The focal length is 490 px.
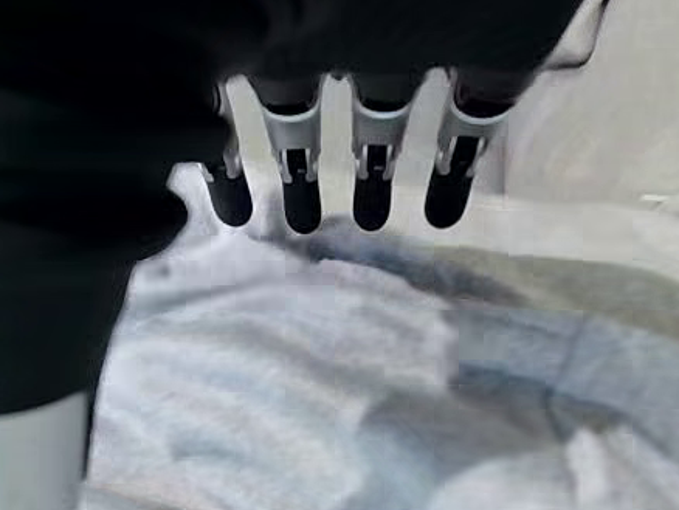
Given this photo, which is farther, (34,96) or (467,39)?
(467,39)

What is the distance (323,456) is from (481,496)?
45mm

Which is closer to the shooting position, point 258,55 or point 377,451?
point 258,55

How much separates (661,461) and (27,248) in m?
0.16

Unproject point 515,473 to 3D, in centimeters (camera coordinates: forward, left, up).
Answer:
(12.9, -4.7, -5.9)

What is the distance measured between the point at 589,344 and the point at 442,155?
74 millimetres

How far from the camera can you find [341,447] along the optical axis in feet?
0.47

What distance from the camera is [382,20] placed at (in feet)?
0.23

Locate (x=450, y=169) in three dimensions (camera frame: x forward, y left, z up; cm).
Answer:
(15.2, -3.3, 2.5)

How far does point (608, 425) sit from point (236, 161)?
5.37 inches

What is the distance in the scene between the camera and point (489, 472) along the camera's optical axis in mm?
130

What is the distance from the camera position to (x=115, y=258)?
0.178 feet

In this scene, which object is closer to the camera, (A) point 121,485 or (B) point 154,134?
(B) point 154,134

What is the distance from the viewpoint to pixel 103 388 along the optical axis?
174 mm

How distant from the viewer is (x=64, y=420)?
0.191ft

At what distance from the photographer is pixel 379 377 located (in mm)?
158

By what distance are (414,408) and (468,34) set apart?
10.4cm

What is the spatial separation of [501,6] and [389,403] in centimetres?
11.0

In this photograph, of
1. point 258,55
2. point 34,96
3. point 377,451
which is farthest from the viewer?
point 377,451

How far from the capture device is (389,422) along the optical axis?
0.472 feet

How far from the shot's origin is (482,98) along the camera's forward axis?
0.13 meters

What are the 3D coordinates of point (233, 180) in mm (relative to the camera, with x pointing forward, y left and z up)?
(163, 35, 24)

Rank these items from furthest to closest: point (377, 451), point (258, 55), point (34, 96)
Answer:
point (377, 451)
point (258, 55)
point (34, 96)
